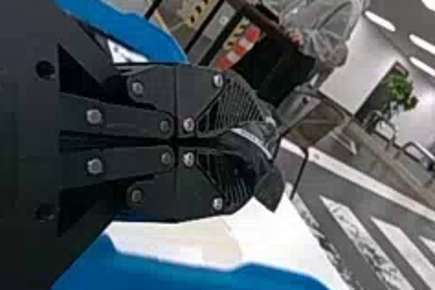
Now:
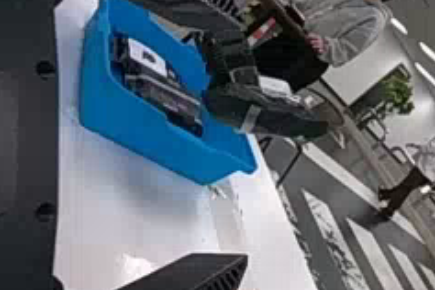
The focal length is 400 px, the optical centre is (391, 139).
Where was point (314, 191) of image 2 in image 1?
[333, 196]
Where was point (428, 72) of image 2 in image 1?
[424, 63]
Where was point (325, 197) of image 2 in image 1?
[345, 200]
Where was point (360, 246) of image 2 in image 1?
[390, 242]
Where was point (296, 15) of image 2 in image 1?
[268, 11]
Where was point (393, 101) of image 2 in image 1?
[396, 99]
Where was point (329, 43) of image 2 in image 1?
[309, 34]
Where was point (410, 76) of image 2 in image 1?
[408, 72]
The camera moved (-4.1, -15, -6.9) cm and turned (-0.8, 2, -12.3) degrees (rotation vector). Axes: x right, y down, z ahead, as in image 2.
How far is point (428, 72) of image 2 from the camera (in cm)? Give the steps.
Match in image 1: (424, 63)
Lens distortion: small
With the camera's turn undone = (424, 63) rotated by (0.8, -2, 12.3) degrees = (426, 65)
Disparity in y = 65 - 72 = -7 px, too small to triangulate
Depth ≈ 662.2 cm
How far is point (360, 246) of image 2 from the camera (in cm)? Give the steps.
Match in image 1: (390, 242)
Lens distortion: small
With the camera's turn undone = (390, 242) rotated by (0.8, -2, 12.3) degrees = (355, 232)
Disparity in y = 232 - 246 = -14 px
Pixels from centre = 232 - 139 = 93 px
Depth = (focal length * move down - pixels from centre * move ahead) / disparity = (400 * (-15) - 93 * (-6.9)) / (-14) = (-6000 - (-641.7)) / (-14) = -5358.3 / (-14) = 382.7 cm
